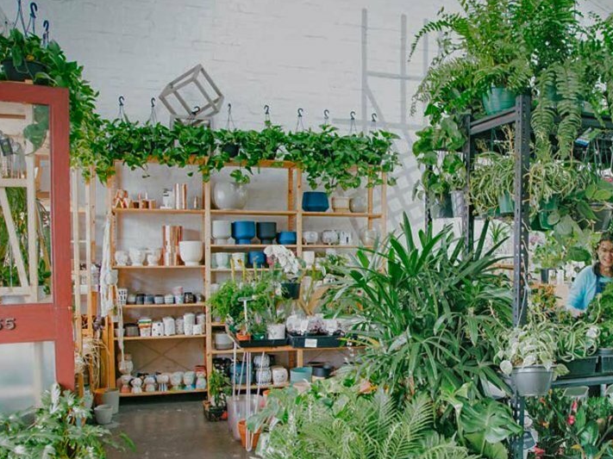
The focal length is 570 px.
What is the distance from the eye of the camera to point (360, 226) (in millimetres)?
6297

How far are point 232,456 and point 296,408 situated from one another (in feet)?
6.20

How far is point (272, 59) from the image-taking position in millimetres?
6086

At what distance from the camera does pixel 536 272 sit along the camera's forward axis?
2.58 m

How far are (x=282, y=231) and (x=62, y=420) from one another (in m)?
3.53

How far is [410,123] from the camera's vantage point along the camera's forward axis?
646 cm

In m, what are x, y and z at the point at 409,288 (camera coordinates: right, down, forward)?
(0.42, 0.24, 2.30)

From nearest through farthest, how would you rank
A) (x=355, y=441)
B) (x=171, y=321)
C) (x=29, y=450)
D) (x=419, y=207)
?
(x=355, y=441) → (x=29, y=450) → (x=171, y=321) → (x=419, y=207)

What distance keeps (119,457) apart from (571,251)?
129 inches

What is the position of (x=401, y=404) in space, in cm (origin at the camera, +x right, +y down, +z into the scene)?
(39, 71, 230)

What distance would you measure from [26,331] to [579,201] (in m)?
2.39

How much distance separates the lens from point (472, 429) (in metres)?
2.02

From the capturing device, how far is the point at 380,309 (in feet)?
7.57

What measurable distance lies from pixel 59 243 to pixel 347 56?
4.46 metres

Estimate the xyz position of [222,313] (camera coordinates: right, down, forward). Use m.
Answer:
(-0.59, 0.60, 4.03)

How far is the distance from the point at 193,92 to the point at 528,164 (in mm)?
4467

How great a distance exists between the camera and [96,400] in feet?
16.6

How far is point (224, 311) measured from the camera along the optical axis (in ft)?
13.2

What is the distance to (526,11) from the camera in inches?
81.6

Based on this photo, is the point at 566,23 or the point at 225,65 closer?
the point at 566,23

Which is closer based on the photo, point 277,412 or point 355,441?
point 355,441

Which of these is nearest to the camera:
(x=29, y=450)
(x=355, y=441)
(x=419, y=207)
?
(x=355, y=441)

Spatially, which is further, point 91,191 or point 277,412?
point 91,191
